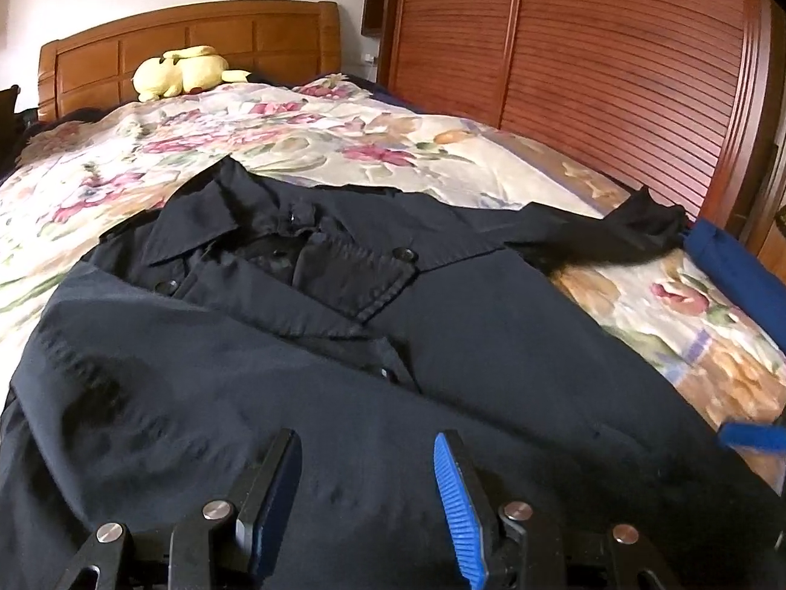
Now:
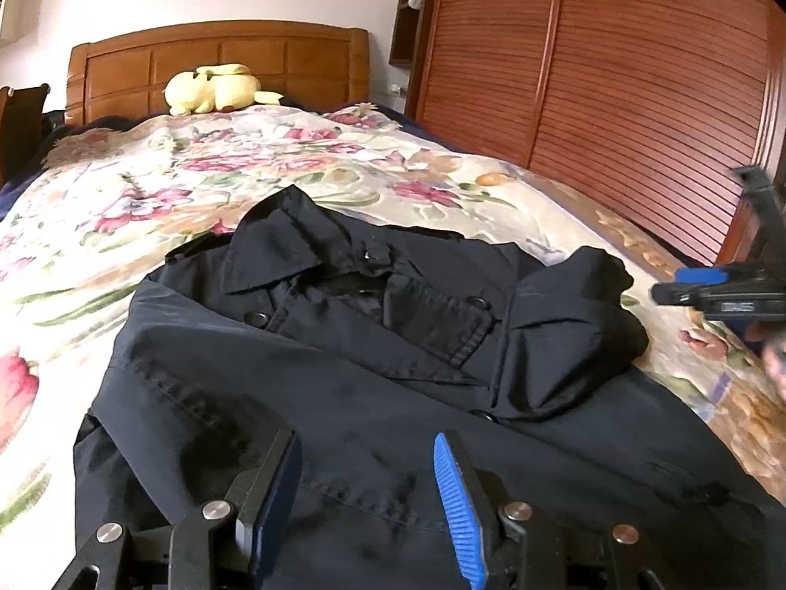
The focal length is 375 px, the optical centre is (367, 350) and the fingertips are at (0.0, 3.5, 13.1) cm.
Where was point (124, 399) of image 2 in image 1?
[30, 368]
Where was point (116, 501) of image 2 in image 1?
[16, 459]
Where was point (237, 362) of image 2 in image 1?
[127, 326]
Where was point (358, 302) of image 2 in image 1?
[270, 262]
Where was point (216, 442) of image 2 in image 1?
[94, 401]
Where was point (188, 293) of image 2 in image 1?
[111, 268]
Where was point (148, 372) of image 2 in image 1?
[51, 342]
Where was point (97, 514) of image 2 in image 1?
[5, 473]
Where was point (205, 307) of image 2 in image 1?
[123, 281]
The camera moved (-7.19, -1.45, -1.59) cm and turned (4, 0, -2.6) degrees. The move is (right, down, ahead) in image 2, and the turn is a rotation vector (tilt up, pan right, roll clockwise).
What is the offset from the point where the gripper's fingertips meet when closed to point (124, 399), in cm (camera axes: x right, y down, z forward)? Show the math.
Match in image 1: (30, 368)
Lens distortion: too large to triangulate
Depth by eye ≈ 17.6 cm
Right of the camera ≈ -13.5 cm
Down from the camera ≈ 2.7 cm
Offset = (right, down, depth) - fingertips = (-13.5, 2.7, 17.6) - (0.0, 3.5, 13.1) = (-13.5, -0.8, 4.5) cm
Between the fingers? no
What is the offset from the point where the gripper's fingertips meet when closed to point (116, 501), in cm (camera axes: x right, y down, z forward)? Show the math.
Match in image 1: (16, 459)
Lens distortion: too large to triangulate
Depth by eye ≈ 14.3 cm
Right of the camera ≈ -12.4 cm
Down from the camera ≈ 7.4 cm
Offset = (right, down, depth) - fingertips = (-12.4, 7.4, 14.3) - (0.0, 3.5, 13.1) = (-12.4, 3.9, 1.2) cm
Between the fingers? no
